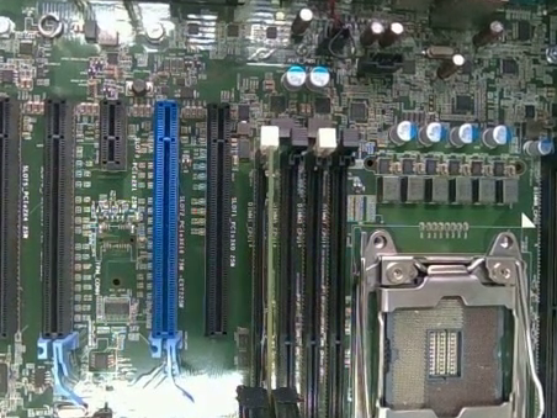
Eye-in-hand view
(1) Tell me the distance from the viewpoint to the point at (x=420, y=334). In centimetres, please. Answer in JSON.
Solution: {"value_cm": 20.5}
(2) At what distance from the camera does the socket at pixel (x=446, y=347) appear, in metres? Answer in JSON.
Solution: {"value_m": 0.207}
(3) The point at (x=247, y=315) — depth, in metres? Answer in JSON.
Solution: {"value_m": 0.196}
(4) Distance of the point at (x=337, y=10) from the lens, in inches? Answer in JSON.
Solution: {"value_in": 8.0}
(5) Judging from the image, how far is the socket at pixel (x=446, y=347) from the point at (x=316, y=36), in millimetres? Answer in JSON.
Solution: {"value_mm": 141}
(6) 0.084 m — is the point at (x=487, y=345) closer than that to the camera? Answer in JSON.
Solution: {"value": false}
